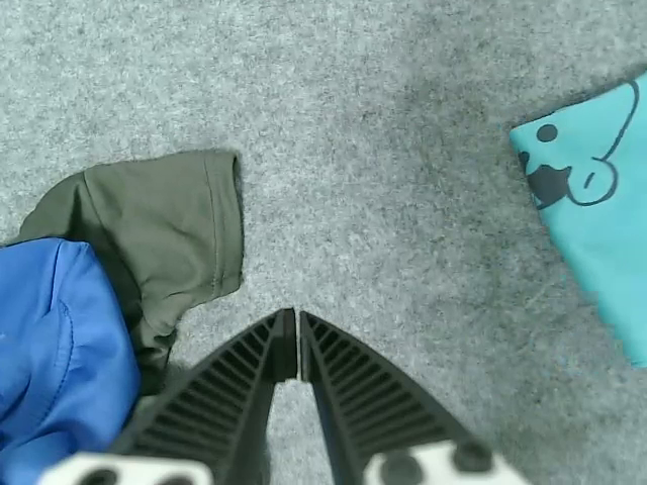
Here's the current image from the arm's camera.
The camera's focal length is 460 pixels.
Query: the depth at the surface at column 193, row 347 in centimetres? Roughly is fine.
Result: 28
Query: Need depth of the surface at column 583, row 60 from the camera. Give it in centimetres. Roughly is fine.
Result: 25
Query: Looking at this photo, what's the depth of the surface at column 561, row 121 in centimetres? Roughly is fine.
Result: 24
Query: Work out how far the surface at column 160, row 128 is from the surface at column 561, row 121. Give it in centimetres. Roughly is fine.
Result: 22
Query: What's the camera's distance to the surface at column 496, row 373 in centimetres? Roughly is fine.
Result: 27
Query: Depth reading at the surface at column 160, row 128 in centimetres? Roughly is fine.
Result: 27
